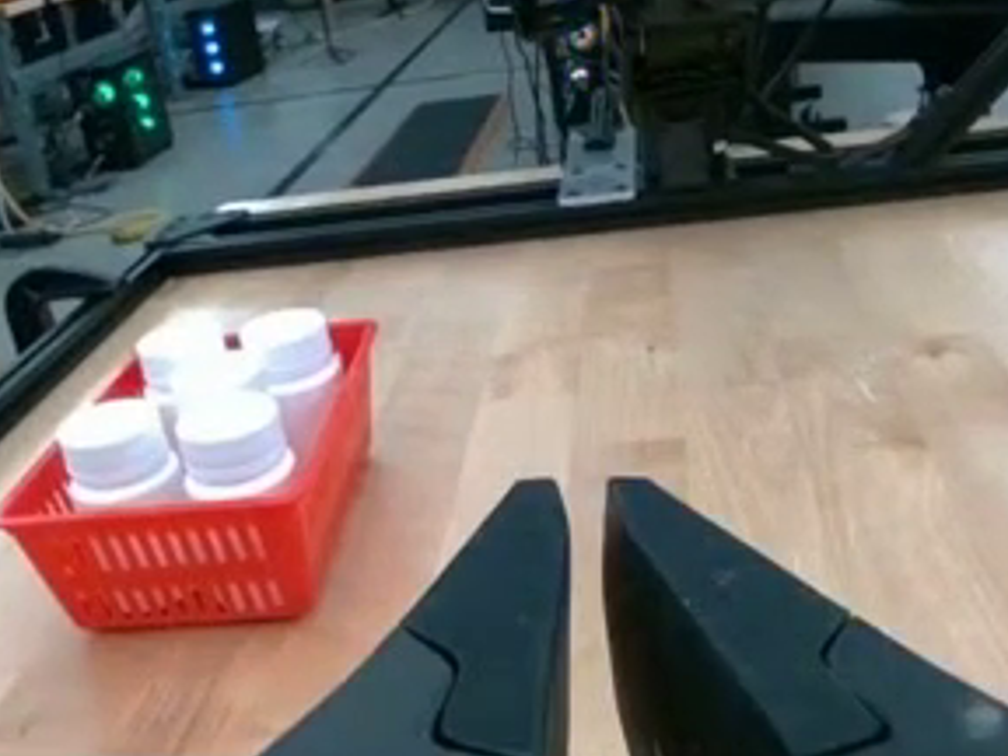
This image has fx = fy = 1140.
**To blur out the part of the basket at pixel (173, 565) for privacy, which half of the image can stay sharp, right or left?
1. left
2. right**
2

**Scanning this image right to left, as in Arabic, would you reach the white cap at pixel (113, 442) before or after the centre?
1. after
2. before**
1

